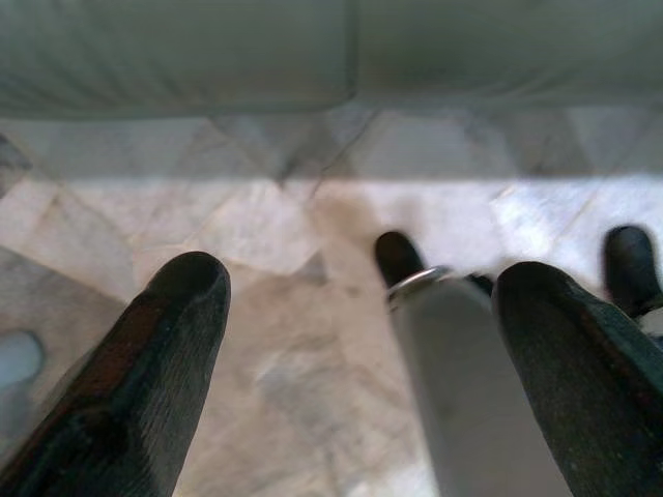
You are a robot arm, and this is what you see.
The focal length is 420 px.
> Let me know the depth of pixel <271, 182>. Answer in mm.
The camera sees pixel <271, 182> at a depth of 671 mm.
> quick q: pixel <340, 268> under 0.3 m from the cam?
No.
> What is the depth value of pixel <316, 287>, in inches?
Along the camera's viewing axis, pixel <316, 287> is 26.6 in out.
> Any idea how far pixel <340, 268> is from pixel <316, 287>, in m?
As the crow flies, pixel <340, 268> to pixel <316, 287> is 0.049 m.
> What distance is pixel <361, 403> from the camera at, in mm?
Pixel <361, 403> has a depth from the camera of 681 mm.
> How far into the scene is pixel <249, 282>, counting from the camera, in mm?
The estimated depth of pixel <249, 282> from the camera is 686 mm.
